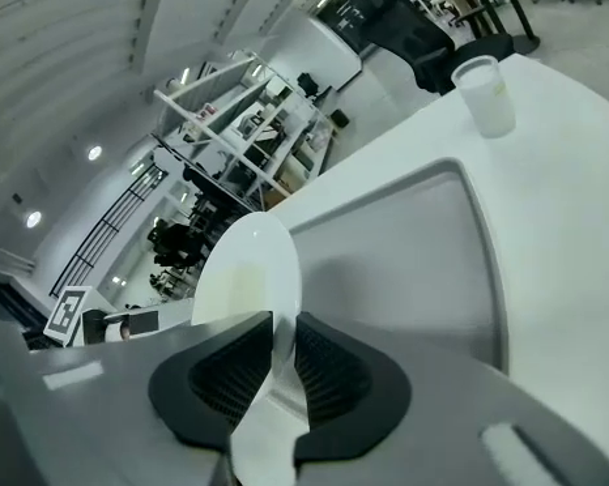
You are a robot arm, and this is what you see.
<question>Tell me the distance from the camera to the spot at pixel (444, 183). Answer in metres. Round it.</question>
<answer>0.14 m</answer>
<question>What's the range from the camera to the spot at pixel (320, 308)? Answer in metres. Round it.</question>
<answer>0.17 m</answer>
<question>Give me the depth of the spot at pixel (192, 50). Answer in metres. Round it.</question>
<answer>1.54 m</answer>
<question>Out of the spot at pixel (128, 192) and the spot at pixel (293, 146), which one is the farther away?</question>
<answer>the spot at pixel (128, 192)</answer>
